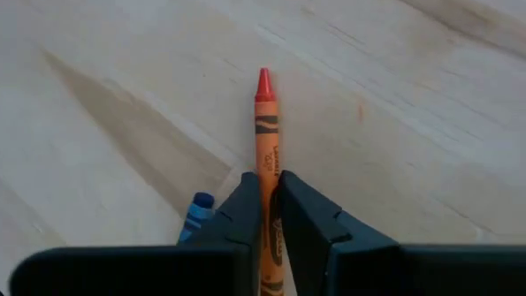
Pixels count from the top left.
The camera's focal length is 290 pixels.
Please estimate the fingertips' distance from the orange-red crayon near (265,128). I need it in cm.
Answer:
3.1
